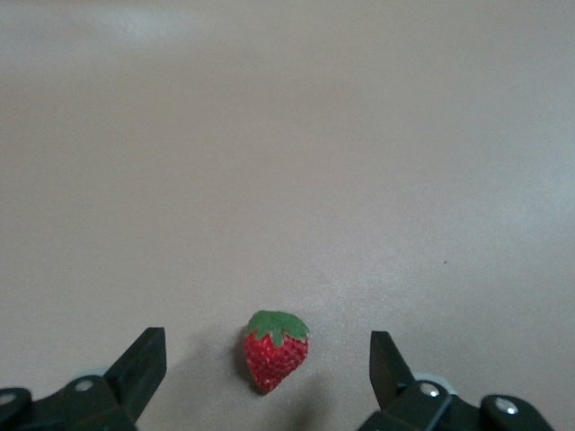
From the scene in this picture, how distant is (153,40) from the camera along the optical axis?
0.28 metres

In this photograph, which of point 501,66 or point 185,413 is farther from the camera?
point 501,66

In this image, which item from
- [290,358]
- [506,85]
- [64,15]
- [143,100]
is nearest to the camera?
[290,358]

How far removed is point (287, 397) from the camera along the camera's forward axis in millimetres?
172

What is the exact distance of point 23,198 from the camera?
0.633 ft

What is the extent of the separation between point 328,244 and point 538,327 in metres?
0.14

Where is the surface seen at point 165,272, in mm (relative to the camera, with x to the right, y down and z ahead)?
(-68, 29, 189)

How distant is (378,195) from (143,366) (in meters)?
0.18

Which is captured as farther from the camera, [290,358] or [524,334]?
[524,334]

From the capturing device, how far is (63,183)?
202 millimetres

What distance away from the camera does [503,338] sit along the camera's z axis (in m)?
0.21

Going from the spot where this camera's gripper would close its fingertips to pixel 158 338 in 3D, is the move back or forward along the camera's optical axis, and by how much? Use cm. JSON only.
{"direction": "back", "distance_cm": 2.1}

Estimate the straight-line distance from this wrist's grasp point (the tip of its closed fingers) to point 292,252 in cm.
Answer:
6.4

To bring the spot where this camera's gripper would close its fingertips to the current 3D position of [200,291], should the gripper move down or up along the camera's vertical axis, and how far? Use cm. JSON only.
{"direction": "up", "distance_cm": 2.3}

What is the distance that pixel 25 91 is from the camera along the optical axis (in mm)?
227

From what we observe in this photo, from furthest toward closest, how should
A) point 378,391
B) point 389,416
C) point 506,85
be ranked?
point 506,85 → point 378,391 → point 389,416

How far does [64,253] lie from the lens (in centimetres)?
18.3

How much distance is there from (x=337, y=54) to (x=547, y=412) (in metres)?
0.30

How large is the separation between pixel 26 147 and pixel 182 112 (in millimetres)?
97

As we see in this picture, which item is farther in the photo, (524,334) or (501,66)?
(501,66)

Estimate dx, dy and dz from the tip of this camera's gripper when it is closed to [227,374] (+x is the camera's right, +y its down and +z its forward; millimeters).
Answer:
(-21, 15, 7)

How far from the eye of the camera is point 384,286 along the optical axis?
0.698 feet

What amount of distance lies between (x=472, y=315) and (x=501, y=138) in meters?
0.18

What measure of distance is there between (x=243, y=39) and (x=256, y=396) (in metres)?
0.28

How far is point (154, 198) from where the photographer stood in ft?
0.69

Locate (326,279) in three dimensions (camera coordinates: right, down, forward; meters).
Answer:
(0.022, 0.036, 0.207)

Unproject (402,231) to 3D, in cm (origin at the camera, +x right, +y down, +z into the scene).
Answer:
(7.6, 0.8, 23.6)
